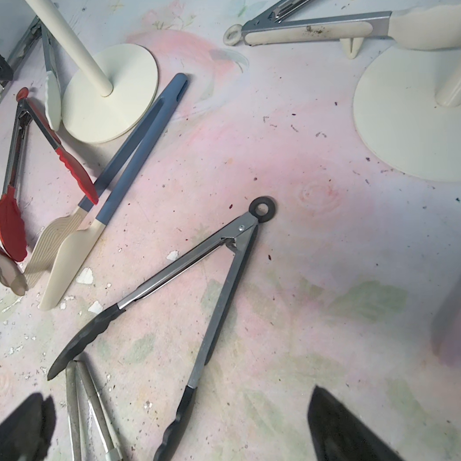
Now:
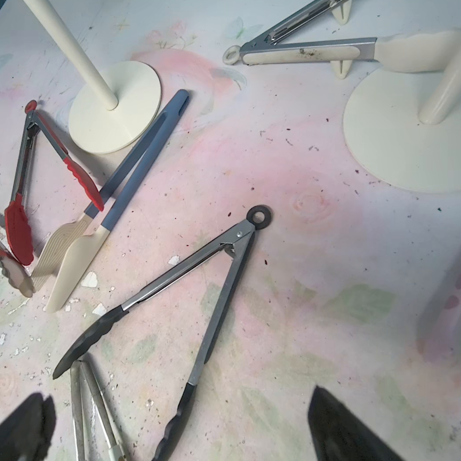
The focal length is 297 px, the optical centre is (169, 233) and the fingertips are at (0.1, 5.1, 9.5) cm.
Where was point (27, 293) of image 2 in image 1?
[19, 292]
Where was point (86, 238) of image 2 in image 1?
[80, 233]
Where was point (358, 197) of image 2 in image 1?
[369, 187]
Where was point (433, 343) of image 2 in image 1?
[451, 344]
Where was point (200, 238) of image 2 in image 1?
[200, 232]
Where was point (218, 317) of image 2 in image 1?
[219, 316]
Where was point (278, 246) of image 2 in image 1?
[282, 240]
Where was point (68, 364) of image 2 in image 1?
[63, 364]
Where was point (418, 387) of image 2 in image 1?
[433, 390]
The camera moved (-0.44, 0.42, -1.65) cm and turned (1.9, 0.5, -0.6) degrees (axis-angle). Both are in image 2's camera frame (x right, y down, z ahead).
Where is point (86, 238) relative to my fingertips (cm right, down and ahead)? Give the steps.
Same point in image 1: (80, 233)
Lens distortion: small
Corrected for the turn = (80, 233) rotated by (-1.9, -0.5, 0.6) degrees = (77, 242)
Shift in x = 77 − 86 = -9 px, too small to triangulate
Depth ≈ 32.6 cm
Right of the camera = (x − centre x) × depth ÷ focal length = (86 − 169) × 32.6 ÷ 297 = -9.1 cm
Down from the camera = (y − centre y) × depth ÷ focal length = (238 − 233) × 32.6 ÷ 297 = 0.5 cm
From the fingertips = (right, down, depth) − fingertips = (-9.1, 0.5, 32.6) − (0.1, 5.1, 9.5) = (-9.2, -4.6, 23.1) cm
Would the fingertips close on that exact spot? no
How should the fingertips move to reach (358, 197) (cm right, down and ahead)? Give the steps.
Same point in image 1: (369, 187)
Lens distortion: small
Corrected for the turn = (369, 187) rotated by (-1.9, -0.5, 0.6) degrees = (365, 199)
Shift in x = 365 − 358 = 7 px, too small to triangulate
Depth ≈ 27.5 cm
Right of the camera ≈ 17.5 cm
Down from the camera ≈ -3.1 cm
From the fingertips = (right, down, depth) − fingertips = (17.5, -3.1, 27.5) − (0.1, 5.1, 9.5) = (17.4, -8.2, 18.0) cm
Would the fingertips close on that exact spot? no
